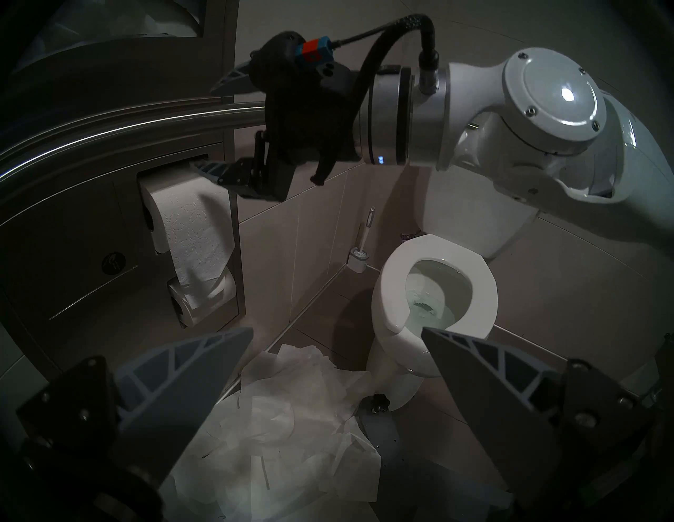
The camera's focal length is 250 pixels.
Width across the thick white toilet paper roll at (190, 211), please. Give it in m. Answer in a sentence.
=> The thick white toilet paper roll at (190, 211) measures 0.128 m across.
Say which is more distant from the camera: the thick white toilet paper roll at (190, 211) or the toilet brush. Answer in a sentence.
=> When the thick white toilet paper roll at (190, 211) and the toilet brush are compared by camera distance, the farther is the toilet brush.
